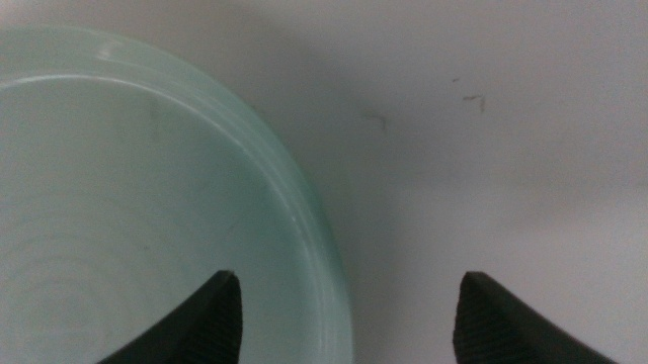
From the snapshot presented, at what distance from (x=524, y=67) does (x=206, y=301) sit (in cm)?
12.9

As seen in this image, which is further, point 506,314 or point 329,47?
point 329,47

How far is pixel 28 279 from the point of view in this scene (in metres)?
0.160

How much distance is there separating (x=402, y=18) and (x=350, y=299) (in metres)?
0.098

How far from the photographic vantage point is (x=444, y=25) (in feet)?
0.522

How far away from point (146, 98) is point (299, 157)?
5.9cm

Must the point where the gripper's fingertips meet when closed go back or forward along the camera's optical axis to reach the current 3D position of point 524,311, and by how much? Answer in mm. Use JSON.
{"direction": "back", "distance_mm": 24}

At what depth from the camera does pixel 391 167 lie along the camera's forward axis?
0.155 m

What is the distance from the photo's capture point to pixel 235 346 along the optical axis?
0.370 ft

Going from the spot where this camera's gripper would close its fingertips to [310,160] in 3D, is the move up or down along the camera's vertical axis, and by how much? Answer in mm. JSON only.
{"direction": "up", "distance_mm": 40}

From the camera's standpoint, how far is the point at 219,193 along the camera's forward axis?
0.521 feet

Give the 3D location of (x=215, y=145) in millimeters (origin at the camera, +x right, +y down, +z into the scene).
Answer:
(-36, -14, 160)

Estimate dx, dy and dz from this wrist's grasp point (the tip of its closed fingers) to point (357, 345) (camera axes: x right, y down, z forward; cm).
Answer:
(0.6, 2.0, 2.9)

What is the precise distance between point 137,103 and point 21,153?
0.045 meters

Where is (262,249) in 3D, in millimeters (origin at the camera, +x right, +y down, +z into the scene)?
(-19, 22, 157)

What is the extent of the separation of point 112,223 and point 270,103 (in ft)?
0.227

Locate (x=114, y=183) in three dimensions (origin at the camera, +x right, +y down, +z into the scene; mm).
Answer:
(-71, 0, 161)

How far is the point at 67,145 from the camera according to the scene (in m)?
0.163

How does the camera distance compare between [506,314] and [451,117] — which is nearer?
[506,314]

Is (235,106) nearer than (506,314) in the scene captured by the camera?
No

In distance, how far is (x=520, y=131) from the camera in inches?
6.07

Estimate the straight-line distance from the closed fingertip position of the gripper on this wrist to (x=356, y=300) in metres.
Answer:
0.032

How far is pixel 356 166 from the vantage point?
0.155 meters

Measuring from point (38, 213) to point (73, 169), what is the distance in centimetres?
2.0

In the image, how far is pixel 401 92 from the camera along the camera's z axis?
0.157 meters
